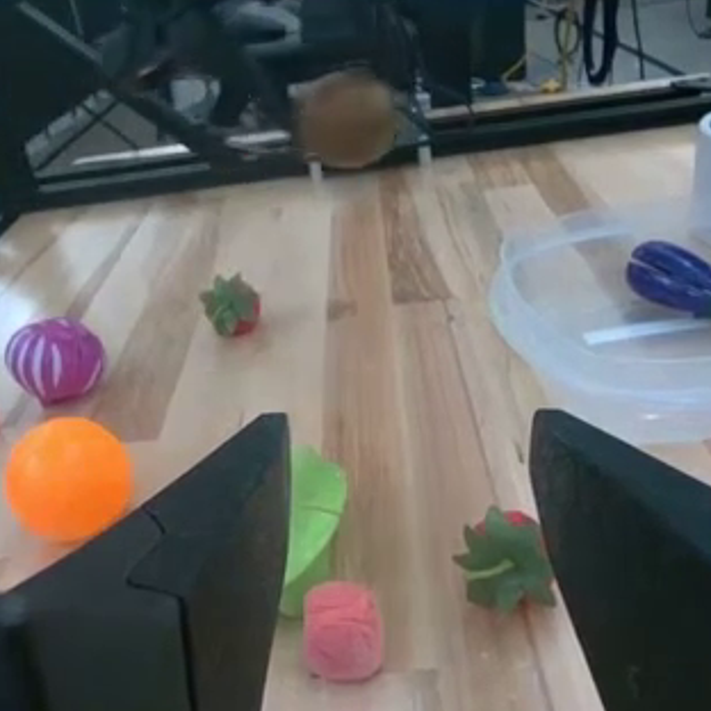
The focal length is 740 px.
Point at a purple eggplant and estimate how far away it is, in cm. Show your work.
Pixel: (693, 283)
Edges: (686, 311), (704, 260)
Span in the image = √((704 - 686)² + (311 - 260)²) = 54 px
True span ≈ 3.0 cm
Distance from the camera = focal length × true span / span in the image = 740 × 3.0 / 54 = 41.1 cm
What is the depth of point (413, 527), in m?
0.310
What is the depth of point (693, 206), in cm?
50.9
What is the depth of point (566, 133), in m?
0.728
